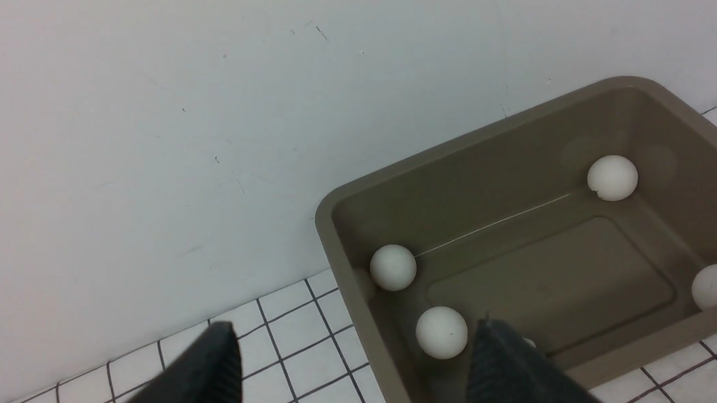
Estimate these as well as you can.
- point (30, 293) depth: 45.8 centimeters
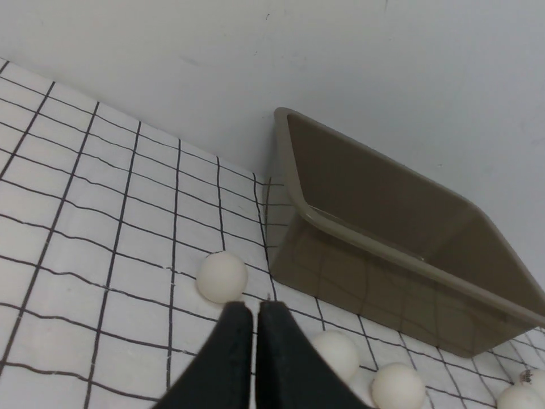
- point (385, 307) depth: 47.7 centimeters
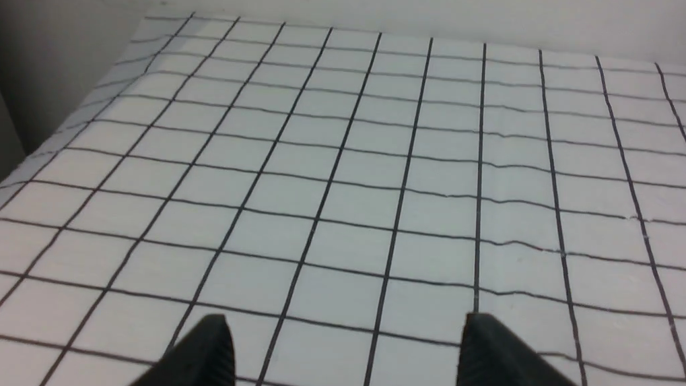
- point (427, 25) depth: 56.2 centimeters
